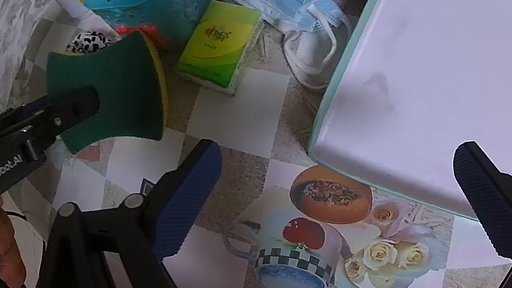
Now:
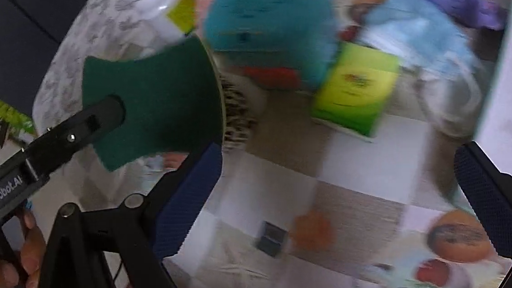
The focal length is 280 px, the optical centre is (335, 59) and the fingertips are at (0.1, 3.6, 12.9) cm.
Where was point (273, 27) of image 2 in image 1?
out of view
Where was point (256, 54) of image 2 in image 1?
[119, 11]
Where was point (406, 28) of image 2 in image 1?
out of view
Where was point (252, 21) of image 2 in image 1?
out of view
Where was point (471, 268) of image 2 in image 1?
[345, 229]
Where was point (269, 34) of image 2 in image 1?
out of view
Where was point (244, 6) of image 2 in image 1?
out of view
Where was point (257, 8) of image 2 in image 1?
out of view
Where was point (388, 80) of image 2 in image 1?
[246, 32]
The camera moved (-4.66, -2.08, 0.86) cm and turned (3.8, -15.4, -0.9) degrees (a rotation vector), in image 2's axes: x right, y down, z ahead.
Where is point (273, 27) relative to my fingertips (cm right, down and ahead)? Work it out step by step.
Same point in image 1: out of view, so can't triangulate
Estimated depth ≈ 15.3 cm
Right of the camera = (x - centre x) × depth / focal length = (273 - 335) × 15.3 / 280 = -3.4 cm
Down from the camera = (y - centre y) × depth / focal length = (27 - 59) × 15.3 / 280 = -1.7 cm
Offset = (right, down, depth) - fingertips = (-3.4, -1.7, 15.3) - (0.1, 3.6, 12.9) = (-3.5, -5.3, 2.4) cm
Between the fingers? no
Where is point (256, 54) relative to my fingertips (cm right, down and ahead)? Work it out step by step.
Same point in image 1: (119, 11)
Lens distortion: too large to triangulate
Estimated depth ≈ 16.1 cm
Right of the camera = (x - centre x) × depth / focal length = (256 - 335) × 16.1 / 280 = -4.5 cm
Down from the camera = (y - centre y) × depth / focal length = (54 - 59) × 16.1 / 280 = -0.3 cm
Offset = (right, down, depth) - fingertips = (-4.5, -0.3, 16.1) - (0.1, 3.6, 12.9) = (-4.6, -3.9, 3.2) cm
Between the fingers? no
